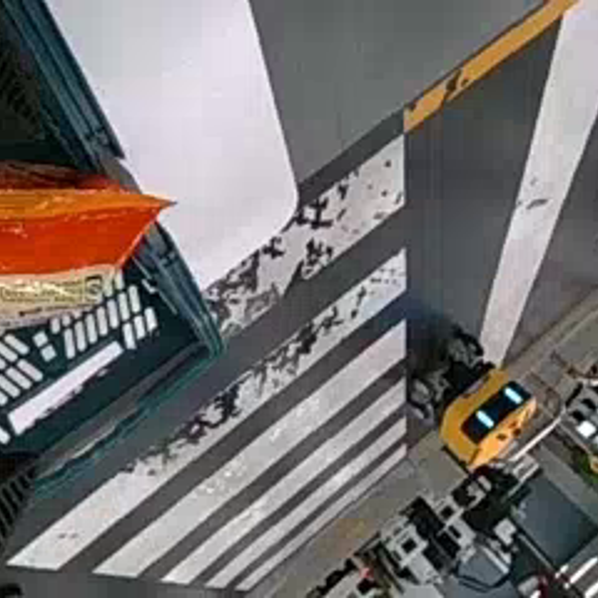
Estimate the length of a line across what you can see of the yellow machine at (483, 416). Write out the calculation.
Actual size ≈ 51.1 cm
Edges: (460, 393), (510, 443)
Apparent size = √((510 − 460)² + (443 − 393)²) = 71 px
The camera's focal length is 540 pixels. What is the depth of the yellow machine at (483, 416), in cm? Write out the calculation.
Depth = focal length × actual size / apparent size = 540 × 51.1 / 71 = 388.6 cm
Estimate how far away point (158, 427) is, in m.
2.307
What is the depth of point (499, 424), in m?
3.738
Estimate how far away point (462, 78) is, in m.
1.948
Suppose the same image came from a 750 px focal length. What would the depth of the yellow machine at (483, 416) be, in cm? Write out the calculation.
Depth = focal length × actual size / apparent size = 750 × 51.1 / 71 = 539.8 cm
